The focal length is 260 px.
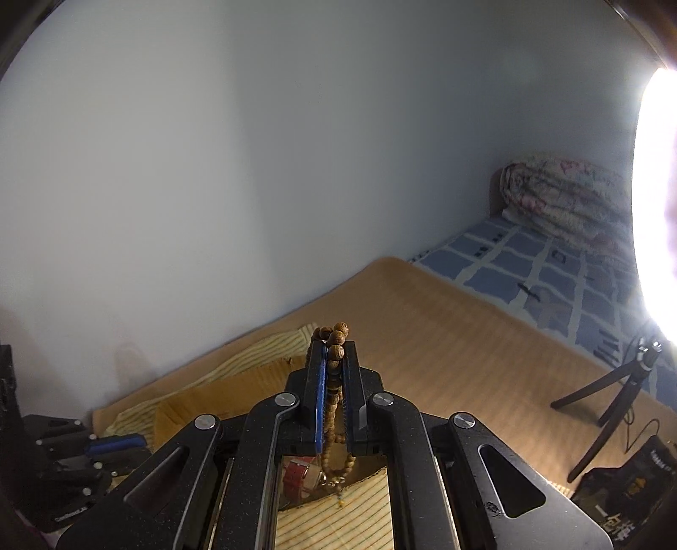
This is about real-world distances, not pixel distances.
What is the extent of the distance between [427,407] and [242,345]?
0.305 m

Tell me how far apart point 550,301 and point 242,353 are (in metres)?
0.640

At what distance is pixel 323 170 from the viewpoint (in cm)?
42.0

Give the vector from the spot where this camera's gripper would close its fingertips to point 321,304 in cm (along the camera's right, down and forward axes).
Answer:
(-2.3, 0.7, 36.2)

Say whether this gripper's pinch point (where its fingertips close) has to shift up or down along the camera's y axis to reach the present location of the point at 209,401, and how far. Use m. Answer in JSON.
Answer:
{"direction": "down", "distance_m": 0.119}

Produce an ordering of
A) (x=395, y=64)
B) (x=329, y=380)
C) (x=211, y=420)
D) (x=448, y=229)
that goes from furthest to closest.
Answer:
1. (x=448, y=229)
2. (x=395, y=64)
3. (x=329, y=380)
4. (x=211, y=420)

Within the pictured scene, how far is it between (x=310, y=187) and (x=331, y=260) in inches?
6.04

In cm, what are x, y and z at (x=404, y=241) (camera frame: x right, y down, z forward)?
(17.8, -9.9, 62.8)

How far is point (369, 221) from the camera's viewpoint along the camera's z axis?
531 mm

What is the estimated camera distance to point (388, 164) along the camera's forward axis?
49.8cm

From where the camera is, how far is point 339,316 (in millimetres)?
461

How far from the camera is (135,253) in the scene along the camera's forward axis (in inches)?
11.50

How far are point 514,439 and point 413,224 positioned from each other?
1.735 feet

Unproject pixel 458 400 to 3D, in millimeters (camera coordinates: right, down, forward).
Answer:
(168, 160, 295)

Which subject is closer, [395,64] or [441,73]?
[395,64]

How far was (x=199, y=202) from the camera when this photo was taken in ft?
1.063

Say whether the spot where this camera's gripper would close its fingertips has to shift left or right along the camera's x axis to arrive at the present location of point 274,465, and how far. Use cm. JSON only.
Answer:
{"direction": "left", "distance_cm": 1.7}

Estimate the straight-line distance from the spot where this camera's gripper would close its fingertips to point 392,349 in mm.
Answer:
282

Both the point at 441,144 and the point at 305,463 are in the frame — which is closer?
the point at 305,463

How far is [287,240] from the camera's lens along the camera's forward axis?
43.6cm

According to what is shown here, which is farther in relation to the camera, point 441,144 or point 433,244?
point 433,244

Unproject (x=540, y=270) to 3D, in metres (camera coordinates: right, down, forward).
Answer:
(0.559, -0.028, 0.538)

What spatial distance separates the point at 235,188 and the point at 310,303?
0.267 metres

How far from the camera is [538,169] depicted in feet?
2.060

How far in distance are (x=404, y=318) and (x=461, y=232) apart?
52.4cm

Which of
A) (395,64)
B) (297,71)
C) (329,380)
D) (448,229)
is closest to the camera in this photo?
(329,380)

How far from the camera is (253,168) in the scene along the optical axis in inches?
13.82
